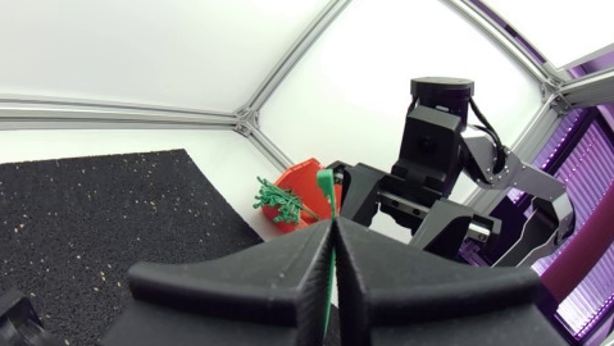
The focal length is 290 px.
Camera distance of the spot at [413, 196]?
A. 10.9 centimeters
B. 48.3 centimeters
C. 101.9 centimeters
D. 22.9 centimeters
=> D
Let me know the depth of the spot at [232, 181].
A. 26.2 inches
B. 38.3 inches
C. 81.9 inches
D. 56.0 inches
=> A
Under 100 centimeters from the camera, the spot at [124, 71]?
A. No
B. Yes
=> B
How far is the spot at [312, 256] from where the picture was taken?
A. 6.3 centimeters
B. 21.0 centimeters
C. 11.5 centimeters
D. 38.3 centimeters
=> A
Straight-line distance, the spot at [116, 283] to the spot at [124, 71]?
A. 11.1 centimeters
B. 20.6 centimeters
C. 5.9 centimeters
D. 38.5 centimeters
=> D
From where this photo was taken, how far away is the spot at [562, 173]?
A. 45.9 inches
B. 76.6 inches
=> B
